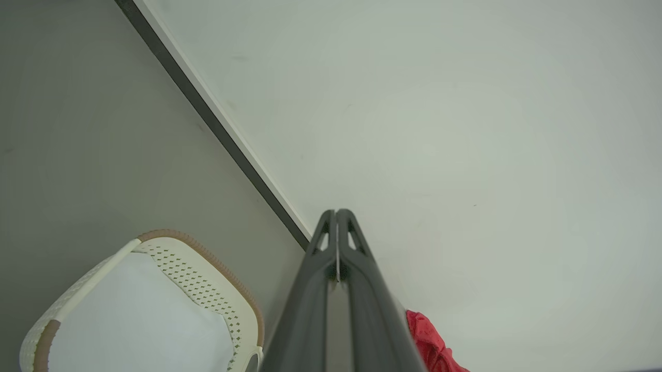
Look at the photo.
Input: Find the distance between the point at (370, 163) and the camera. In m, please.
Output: 0.706 metres
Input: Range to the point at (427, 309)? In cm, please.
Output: 108.1 centimetres
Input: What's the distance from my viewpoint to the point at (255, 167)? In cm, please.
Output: 75.0 centimetres
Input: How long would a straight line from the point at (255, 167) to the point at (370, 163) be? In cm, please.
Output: 33.8 centimetres
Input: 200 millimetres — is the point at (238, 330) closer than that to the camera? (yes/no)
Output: no
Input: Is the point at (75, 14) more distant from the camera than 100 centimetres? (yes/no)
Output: no
